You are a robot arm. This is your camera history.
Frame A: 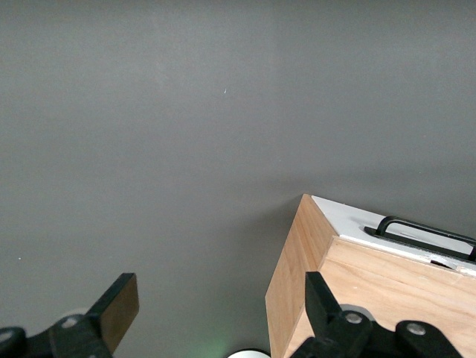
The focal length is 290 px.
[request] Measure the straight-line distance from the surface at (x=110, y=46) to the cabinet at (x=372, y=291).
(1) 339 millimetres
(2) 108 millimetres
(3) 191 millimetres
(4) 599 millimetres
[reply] (4)
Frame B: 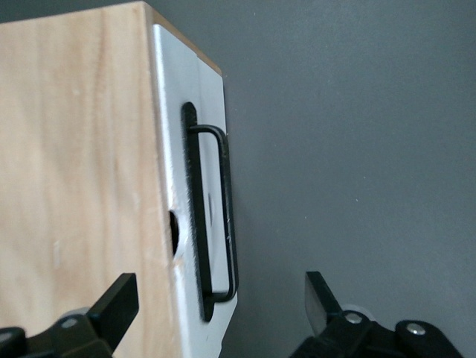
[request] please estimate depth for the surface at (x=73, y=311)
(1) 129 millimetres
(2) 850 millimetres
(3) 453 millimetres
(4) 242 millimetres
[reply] (4)
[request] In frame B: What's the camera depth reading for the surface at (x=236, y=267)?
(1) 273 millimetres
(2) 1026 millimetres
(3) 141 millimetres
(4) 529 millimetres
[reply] (1)
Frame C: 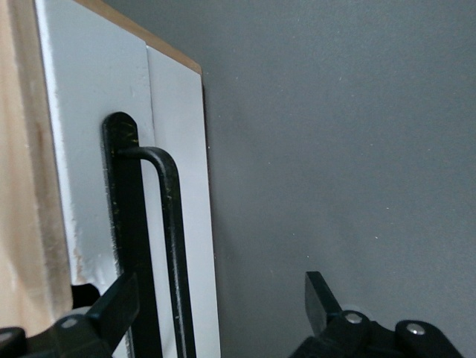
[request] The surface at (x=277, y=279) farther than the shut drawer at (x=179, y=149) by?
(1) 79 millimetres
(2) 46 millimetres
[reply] (1)
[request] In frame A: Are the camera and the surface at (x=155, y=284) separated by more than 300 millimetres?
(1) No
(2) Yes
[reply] (2)
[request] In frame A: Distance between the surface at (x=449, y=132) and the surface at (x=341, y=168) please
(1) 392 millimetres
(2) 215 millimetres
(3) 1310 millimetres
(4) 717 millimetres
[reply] (2)
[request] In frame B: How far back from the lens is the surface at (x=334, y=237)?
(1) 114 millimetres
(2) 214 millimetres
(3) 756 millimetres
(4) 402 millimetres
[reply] (4)
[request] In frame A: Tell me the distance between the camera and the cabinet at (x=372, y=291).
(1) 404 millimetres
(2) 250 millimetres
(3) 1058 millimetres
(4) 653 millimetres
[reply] (1)
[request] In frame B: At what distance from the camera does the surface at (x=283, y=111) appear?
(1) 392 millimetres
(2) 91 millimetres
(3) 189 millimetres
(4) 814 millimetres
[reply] (1)
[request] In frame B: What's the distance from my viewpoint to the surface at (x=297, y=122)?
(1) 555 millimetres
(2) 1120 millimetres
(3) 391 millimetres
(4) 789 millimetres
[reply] (3)
